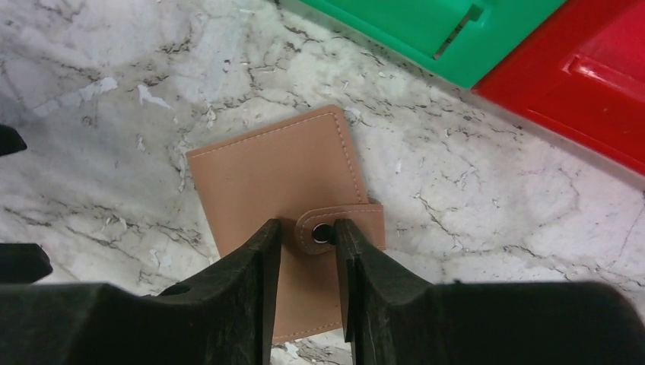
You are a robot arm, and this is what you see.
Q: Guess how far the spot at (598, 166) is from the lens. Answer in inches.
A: 5.5
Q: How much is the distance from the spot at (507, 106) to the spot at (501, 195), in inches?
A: 2.3
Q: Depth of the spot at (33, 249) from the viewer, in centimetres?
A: 11.2
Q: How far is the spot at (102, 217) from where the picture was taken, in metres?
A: 0.188
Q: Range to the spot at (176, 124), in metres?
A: 0.162
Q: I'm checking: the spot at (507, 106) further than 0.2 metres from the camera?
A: No.
